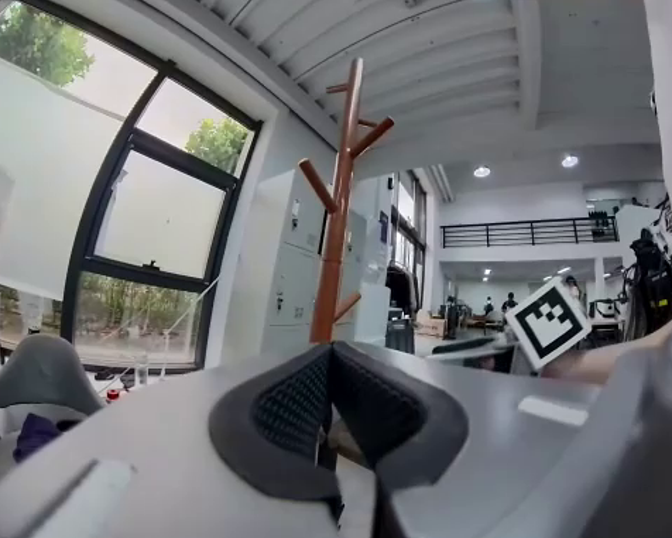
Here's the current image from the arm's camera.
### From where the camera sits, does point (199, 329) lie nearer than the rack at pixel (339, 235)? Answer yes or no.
no

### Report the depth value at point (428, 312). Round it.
5.8 m

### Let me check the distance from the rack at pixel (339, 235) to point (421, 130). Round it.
2.4 m

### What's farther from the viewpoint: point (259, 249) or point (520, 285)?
point (520, 285)

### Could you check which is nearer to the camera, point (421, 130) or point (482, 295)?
point (421, 130)

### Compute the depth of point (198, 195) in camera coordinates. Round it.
1.4 m

